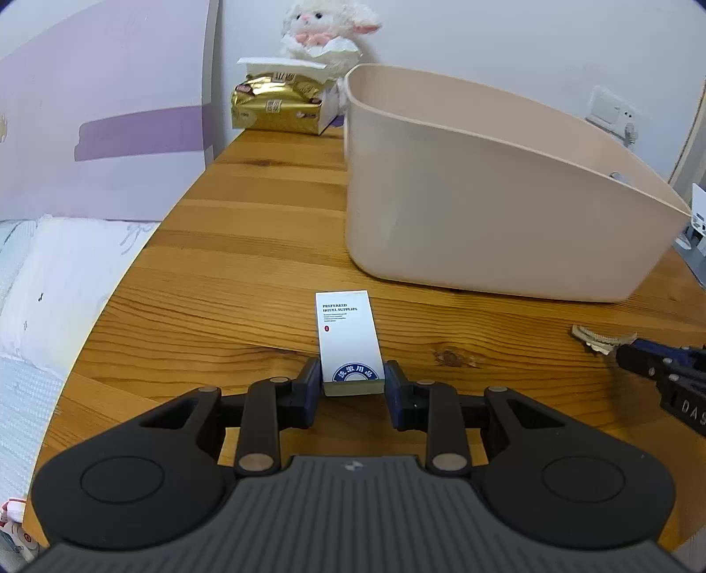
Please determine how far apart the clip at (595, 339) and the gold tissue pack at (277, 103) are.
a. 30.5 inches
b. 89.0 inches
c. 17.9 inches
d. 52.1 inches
c. 17.9 inches
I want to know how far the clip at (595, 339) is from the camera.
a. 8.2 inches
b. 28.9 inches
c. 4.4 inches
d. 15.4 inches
a. 8.2 inches
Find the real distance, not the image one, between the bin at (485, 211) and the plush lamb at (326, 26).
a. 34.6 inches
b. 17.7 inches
b. 17.7 inches
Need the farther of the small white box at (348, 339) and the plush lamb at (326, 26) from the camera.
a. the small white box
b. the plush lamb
b. the plush lamb
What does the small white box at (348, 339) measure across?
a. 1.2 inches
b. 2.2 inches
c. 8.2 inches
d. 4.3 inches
a. 1.2 inches
